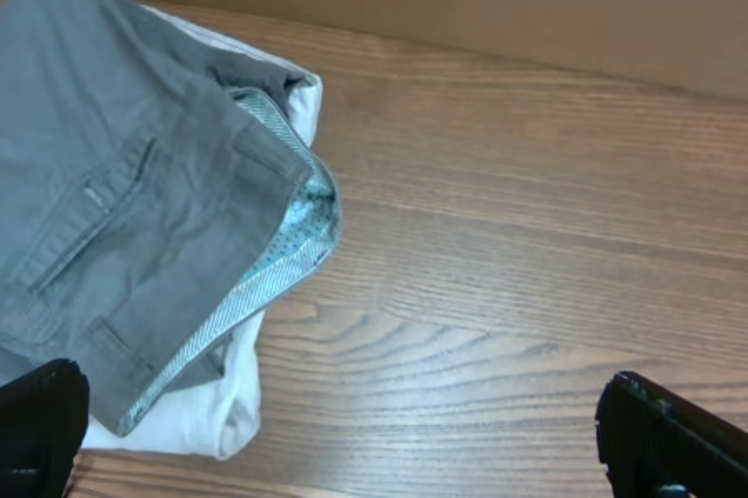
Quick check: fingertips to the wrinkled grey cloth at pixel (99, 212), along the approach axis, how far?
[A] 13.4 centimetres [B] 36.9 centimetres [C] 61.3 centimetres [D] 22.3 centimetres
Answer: D
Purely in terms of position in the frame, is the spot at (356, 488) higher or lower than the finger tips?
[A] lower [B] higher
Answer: A
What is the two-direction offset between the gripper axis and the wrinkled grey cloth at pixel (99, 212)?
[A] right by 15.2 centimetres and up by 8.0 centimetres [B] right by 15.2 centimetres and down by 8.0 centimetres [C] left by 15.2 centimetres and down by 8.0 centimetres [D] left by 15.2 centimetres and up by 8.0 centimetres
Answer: C
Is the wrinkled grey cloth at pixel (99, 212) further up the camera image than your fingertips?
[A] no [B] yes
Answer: B
